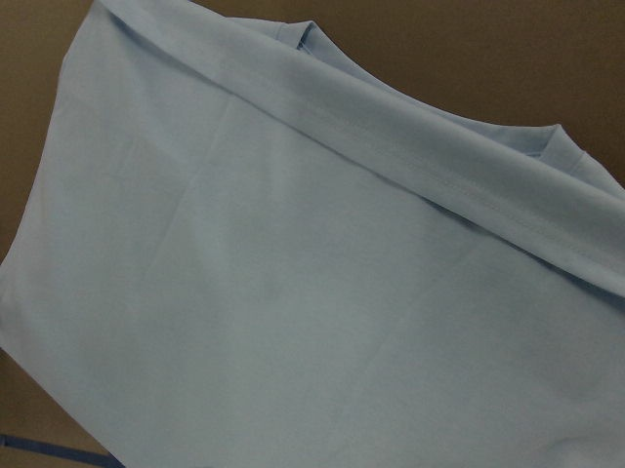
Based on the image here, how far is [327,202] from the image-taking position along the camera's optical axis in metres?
0.285

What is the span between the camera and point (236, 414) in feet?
1.006

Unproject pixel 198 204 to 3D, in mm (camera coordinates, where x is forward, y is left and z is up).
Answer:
(318, 81, 20)

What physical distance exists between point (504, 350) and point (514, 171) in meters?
0.099

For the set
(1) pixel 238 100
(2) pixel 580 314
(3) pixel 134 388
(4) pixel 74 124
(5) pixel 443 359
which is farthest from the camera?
(4) pixel 74 124

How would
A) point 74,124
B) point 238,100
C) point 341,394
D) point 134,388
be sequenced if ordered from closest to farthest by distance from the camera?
1. point 341,394
2. point 238,100
3. point 134,388
4. point 74,124

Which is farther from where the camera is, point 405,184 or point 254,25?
point 254,25

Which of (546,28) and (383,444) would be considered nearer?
(546,28)

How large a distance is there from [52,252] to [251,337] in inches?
7.60

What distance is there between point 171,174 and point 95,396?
0.185 m

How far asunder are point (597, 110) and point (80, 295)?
37.2cm

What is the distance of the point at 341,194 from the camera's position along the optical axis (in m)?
0.282

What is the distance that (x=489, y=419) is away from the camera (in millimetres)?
251

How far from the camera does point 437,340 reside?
0.859ft

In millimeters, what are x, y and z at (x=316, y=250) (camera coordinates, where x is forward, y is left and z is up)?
(287, -2, -11)

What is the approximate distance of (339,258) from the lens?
11.13 inches

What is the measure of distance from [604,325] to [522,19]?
0.554 feet

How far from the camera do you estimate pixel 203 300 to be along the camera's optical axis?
1.034ft

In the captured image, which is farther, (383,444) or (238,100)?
(238,100)

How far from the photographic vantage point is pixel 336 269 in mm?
283

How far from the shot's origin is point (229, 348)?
309 mm

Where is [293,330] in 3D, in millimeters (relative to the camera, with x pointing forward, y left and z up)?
(292, 13, -63)

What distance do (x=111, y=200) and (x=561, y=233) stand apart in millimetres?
306
